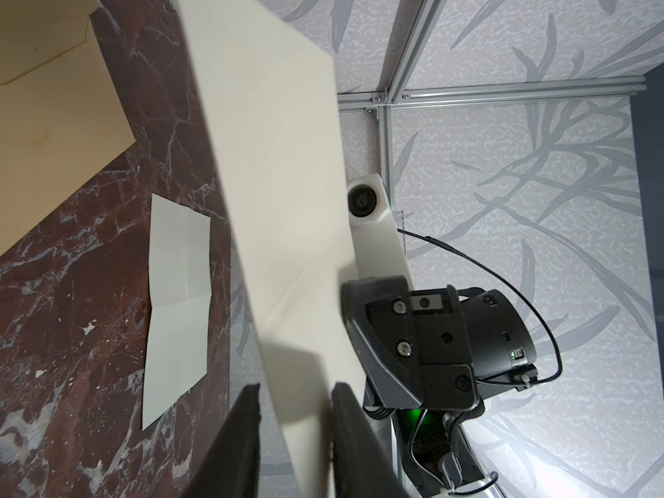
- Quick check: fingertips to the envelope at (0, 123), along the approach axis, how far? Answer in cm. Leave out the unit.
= 14.3
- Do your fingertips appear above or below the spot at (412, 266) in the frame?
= below
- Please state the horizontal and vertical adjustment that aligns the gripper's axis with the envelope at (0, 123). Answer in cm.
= left: 19.6; up: 5.7
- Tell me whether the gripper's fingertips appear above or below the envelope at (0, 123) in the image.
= below
